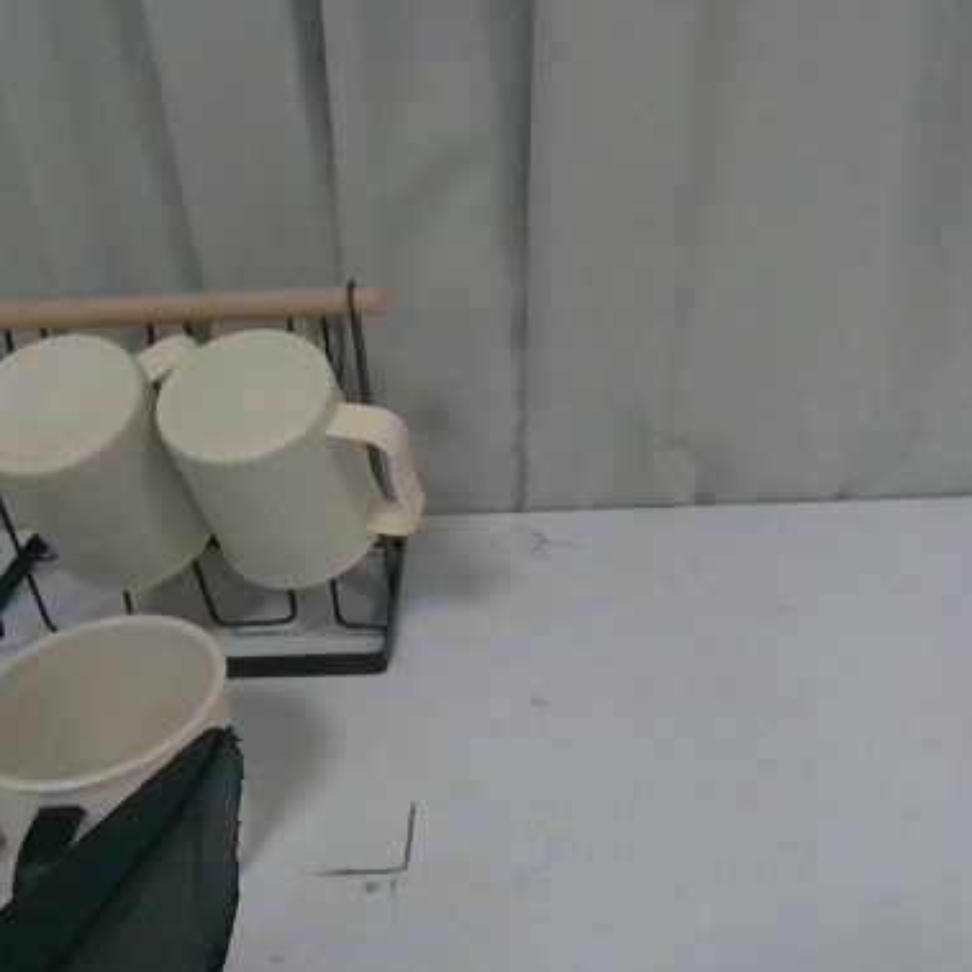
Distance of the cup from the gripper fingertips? 37.6 centimetres
